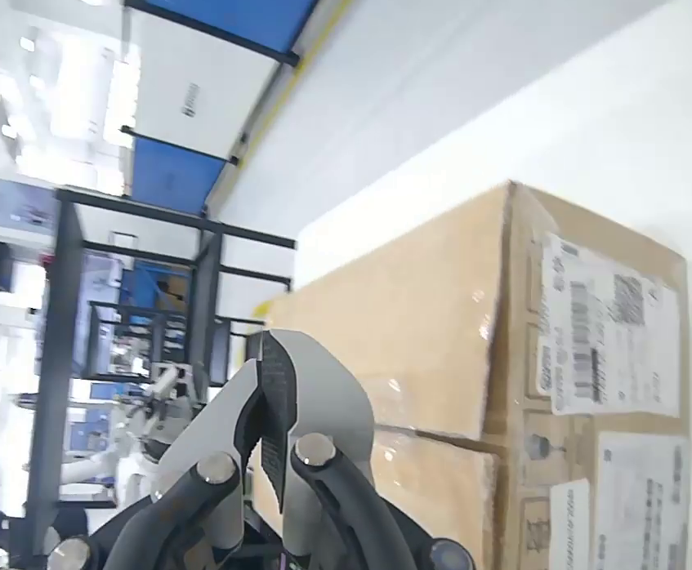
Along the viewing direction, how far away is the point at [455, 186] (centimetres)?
approximately 47.8 cm
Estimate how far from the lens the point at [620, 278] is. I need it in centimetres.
approximately 23.2 cm
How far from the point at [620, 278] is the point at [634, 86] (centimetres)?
approximately 17.9 cm
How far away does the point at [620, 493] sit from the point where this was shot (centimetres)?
approximately 21.2 cm
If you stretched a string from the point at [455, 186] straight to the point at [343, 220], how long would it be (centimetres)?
approximately 26.5 cm
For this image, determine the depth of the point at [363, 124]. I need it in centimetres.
approximately 206.3 cm
